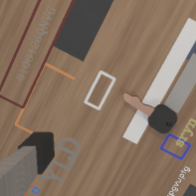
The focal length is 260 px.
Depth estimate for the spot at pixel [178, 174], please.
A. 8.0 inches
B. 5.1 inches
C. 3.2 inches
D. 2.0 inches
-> A
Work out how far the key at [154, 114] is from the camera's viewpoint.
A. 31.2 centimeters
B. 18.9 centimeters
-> B
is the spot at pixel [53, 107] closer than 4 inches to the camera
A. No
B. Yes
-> A
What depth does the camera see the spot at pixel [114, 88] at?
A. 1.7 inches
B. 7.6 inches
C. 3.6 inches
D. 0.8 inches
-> B
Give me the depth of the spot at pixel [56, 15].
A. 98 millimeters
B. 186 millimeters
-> B
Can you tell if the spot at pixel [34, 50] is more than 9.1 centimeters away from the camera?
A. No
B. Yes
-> B
